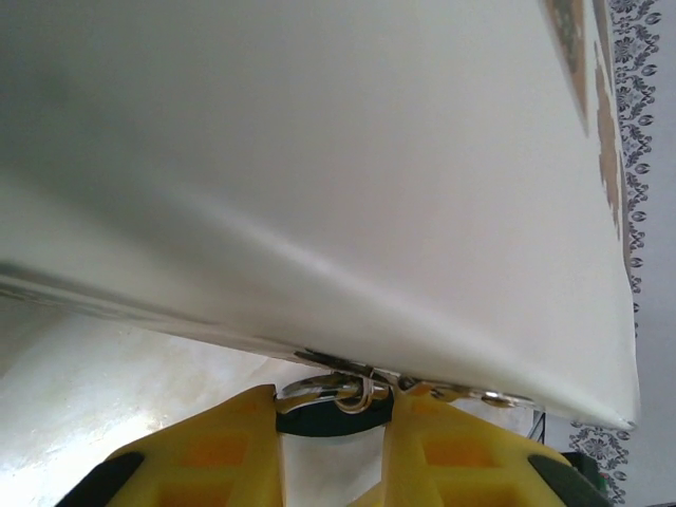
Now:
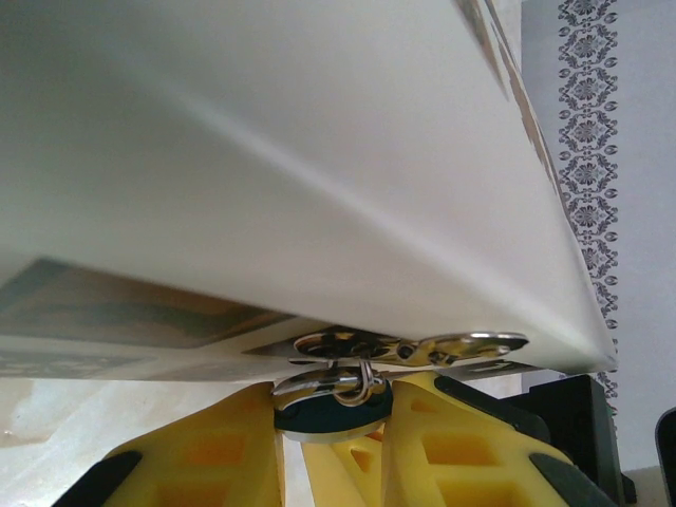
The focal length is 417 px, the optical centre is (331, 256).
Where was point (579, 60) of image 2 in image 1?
out of view
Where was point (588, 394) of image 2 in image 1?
moved
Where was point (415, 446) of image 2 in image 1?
on the gripper
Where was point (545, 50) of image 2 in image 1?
out of view
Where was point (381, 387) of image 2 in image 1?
on the gripper
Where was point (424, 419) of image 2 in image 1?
on the gripper
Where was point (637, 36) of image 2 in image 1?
out of view
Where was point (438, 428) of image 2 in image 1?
on the gripper
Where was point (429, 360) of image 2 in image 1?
on the gripper
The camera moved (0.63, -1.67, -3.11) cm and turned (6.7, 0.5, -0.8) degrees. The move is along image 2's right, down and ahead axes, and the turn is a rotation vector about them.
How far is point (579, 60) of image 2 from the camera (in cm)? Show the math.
In image 1: out of view, so can't triangulate
Estimated depth ≈ 58.7 cm
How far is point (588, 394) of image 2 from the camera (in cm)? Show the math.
In image 1: it moved, so can't triangulate
Estimated depth ≈ 14.0 cm
